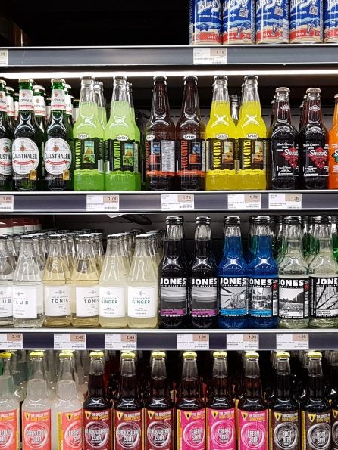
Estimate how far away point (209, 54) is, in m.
1.997
